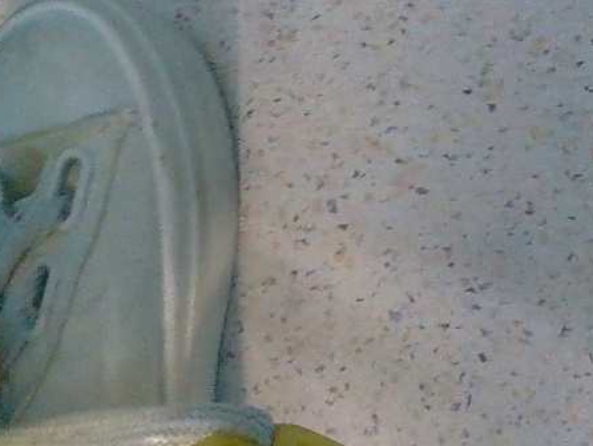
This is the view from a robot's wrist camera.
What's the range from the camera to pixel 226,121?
7.1 inches from the camera.
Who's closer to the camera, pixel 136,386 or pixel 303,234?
Pixel 136,386 is nearer.
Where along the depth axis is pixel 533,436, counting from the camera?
5.9 inches, roughly.
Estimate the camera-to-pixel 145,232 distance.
It's 5.6 inches away.
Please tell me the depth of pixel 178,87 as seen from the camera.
Pixel 178,87 sits about 6.2 inches away.
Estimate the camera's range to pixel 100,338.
About 5.1 inches from the camera.
